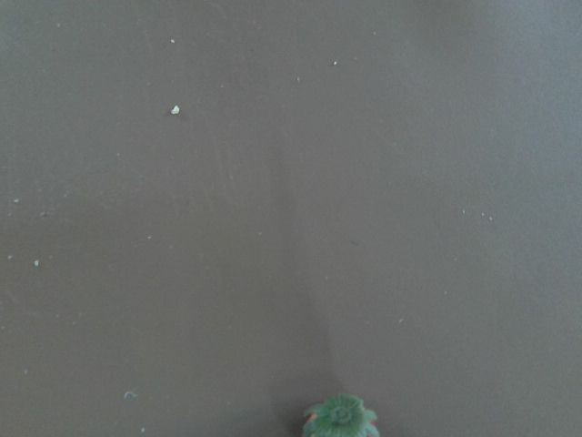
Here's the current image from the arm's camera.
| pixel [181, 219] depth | 203 mm. |
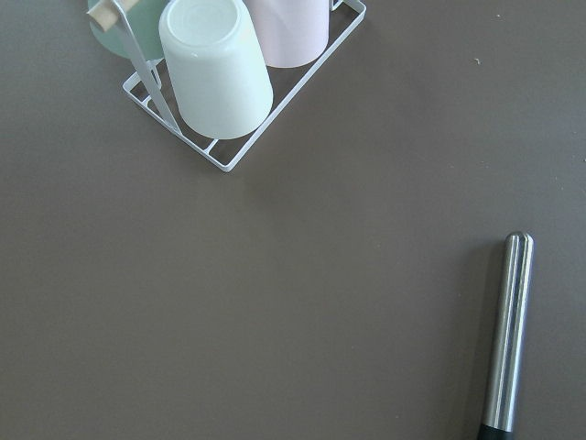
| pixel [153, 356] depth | 375 mm. |
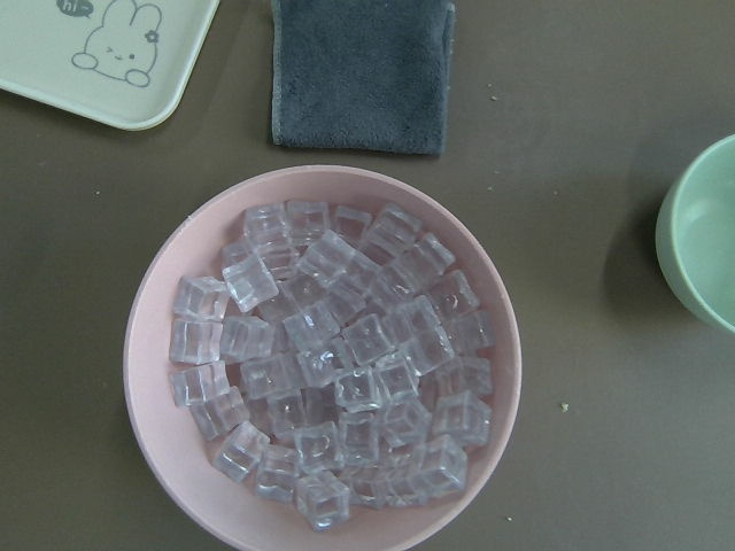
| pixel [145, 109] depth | 382 mm. |
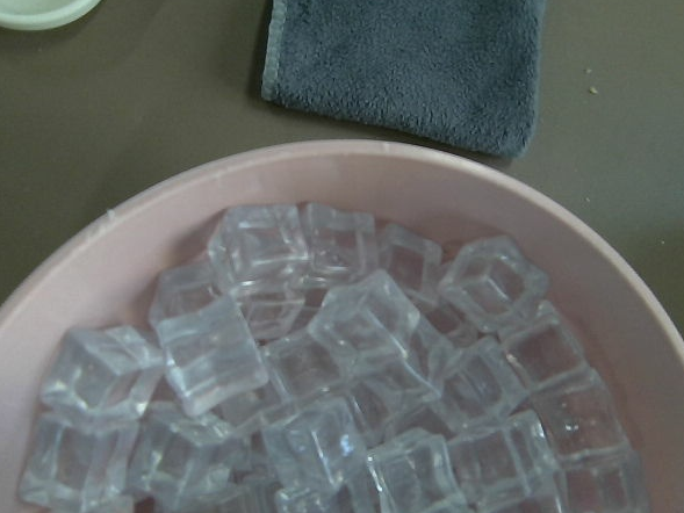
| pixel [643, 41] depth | 276 mm. |
